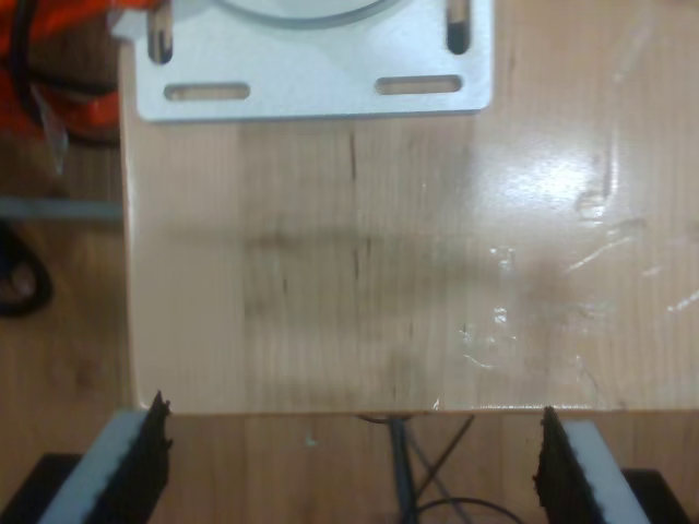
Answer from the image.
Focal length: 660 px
Out of the spot at pixel (208,479) and the spot at pixel (521,83), closest to the camera is the spot at pixel (521,83).
In camera coordinates, the spot at pixel (504,338) has a depth of 0.245 m.
Between the spot at pixel (418,322) and the spot at pixel (106,231), the greater distance from the camera belongs to the spot at pixel (106,231).
The camera sees the spot at pixel (49,254) at a depth of 0.699 m.
Relative to the camera, the spot at pixel (387,260) sits at a depth of 0.243 m.
